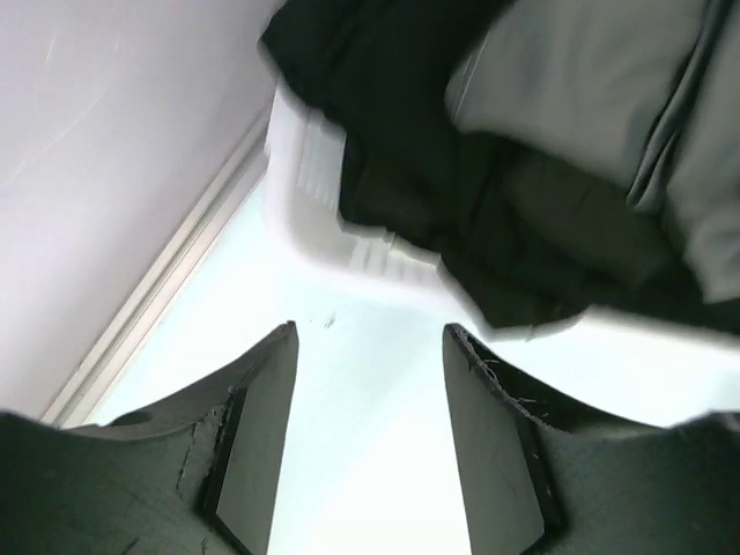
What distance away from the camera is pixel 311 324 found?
335mm

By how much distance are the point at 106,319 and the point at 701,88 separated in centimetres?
41.6

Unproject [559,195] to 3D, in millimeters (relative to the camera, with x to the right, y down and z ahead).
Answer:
(89, -41, 216)

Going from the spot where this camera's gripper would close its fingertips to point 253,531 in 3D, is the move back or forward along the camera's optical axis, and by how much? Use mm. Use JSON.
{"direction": "back", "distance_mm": 51}

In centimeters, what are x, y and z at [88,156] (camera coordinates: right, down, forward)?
(-14.9, -6.5, 23.3)

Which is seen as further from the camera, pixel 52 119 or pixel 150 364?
pixel 150 364

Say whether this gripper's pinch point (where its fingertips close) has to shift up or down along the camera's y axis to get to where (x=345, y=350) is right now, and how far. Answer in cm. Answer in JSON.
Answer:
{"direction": "down", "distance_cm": 3.4}

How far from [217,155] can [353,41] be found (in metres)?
0.18

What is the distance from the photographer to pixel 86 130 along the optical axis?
0.724ft

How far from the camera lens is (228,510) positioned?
81 mm

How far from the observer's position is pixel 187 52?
0.819 feet

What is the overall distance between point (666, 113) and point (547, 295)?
3.61 inches

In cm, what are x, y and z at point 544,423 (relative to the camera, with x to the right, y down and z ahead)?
(2.7, 2.2, 7.0)

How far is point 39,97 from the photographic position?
0.19m

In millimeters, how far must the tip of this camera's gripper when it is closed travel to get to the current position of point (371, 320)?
187

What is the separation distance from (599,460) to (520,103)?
0.18 meters

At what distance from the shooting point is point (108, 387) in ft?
1.13

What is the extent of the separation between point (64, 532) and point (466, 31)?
21.9cm

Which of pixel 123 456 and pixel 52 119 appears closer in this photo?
pixel 123 456

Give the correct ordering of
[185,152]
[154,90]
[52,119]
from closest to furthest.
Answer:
[52,119] < [154,90] < [185,152]

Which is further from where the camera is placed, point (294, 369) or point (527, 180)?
point (527, 180)

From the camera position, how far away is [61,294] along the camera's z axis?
0.958 ft

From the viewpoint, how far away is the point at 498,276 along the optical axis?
22.6 cm

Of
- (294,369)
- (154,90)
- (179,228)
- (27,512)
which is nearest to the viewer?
(27,512)

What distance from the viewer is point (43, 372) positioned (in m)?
0.34

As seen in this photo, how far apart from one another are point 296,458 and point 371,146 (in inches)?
9.21

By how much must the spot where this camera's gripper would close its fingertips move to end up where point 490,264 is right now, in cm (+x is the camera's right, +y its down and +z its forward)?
(6.0, -2.6, 7.7)
